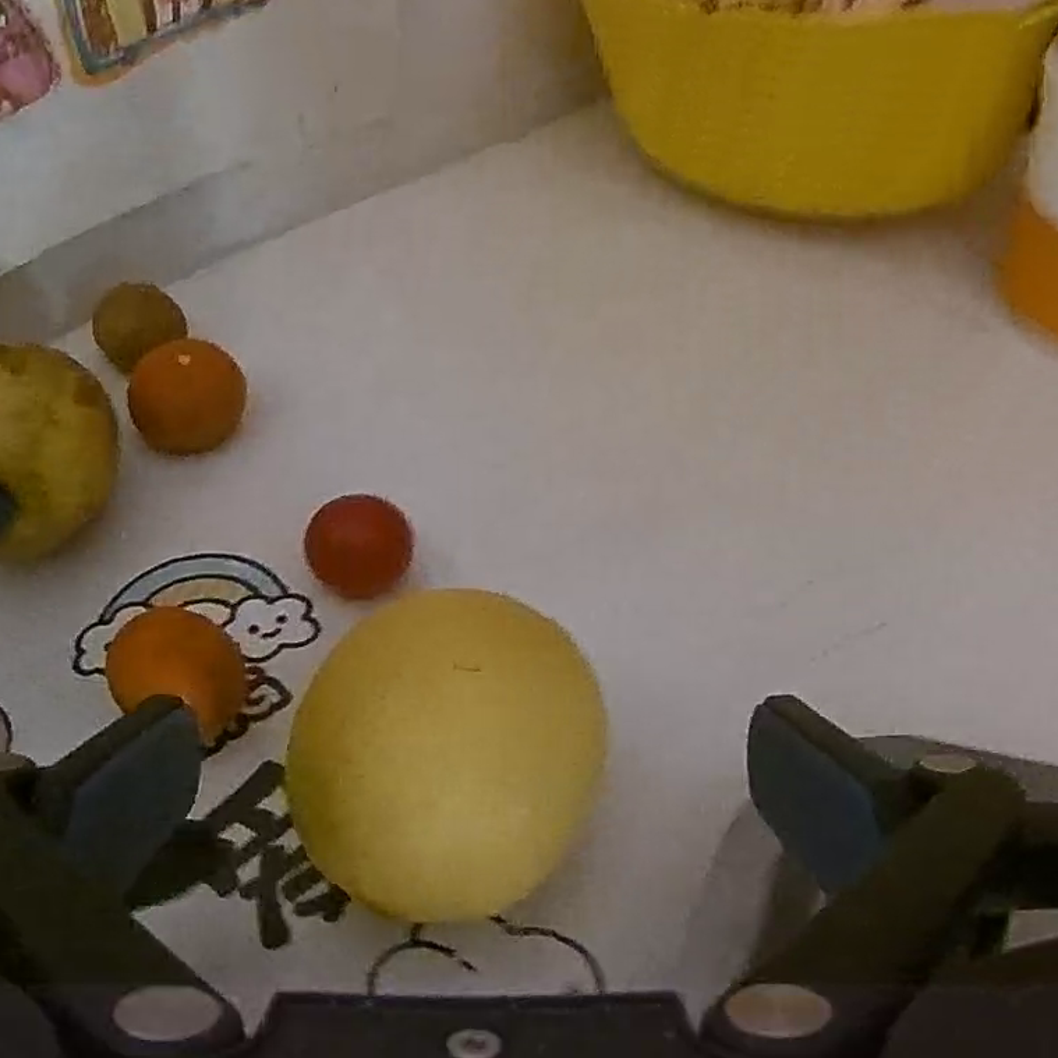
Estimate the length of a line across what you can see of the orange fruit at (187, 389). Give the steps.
Actual span ≈ 3.2 cm
Edges: (187, 339), (187, 455)
Span in pixels = 455 − 339 = 116 px
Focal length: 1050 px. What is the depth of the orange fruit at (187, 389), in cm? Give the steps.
Distance from the camera = focal length × actual span ÷ span in pixels = 1050 × 3.2 ÷ 116 = 29.0 cm
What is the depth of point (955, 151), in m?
0.326
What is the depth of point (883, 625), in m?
0.235
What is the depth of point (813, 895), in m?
0.180
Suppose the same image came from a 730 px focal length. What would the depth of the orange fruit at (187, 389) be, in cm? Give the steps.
Distance from the camera = focal length × actual span ÷ span in pixels = 730 × 3.2 ÷ 116 = 20.1 cm
